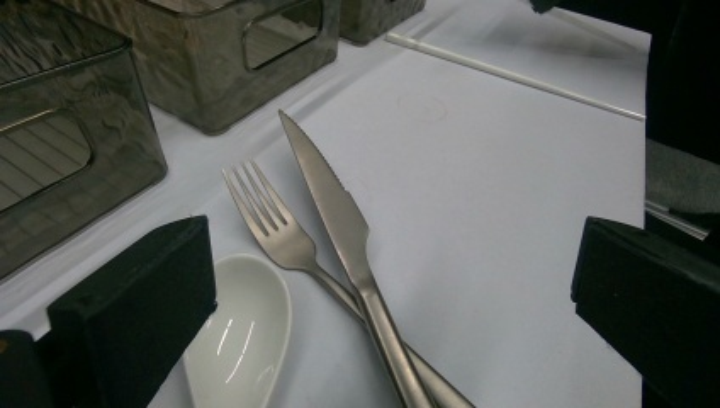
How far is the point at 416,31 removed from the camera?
0.39 metres

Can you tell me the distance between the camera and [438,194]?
0.757 feet

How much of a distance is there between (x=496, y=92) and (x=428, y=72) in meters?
0.06

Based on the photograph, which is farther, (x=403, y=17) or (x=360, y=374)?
(x=403, y=17)

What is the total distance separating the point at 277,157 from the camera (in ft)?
0.77

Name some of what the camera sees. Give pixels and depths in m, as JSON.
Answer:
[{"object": "steel knife", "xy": [335, 199], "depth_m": 0.194}, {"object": "steel fork", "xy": [272, 221], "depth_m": 0.197}, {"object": "white spoon", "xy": [238, 332], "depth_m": 0.159}]

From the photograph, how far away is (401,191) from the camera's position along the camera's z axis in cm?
22.9

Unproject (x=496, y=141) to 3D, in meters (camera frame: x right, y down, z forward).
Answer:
(0.102, -0.047, 0.275)

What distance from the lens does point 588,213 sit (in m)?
0.24

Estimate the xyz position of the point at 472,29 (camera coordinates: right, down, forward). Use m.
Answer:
(0.125, -0.194, 0.407)

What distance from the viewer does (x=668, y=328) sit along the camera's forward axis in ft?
0.21

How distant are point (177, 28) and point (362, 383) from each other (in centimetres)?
19.5

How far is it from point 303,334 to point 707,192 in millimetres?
1586

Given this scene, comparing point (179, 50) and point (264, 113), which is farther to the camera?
point (264, 113)

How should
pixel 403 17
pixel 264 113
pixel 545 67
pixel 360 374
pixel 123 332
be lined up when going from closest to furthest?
1. pixel 123 332
2. pixel 360 374
3. pixel 264 113
4. pixel 545 67
5. pixel 403 17

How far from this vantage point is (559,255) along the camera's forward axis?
0.21 metres

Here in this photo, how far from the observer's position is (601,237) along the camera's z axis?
0.246ft

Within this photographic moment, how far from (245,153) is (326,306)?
4.56 inches
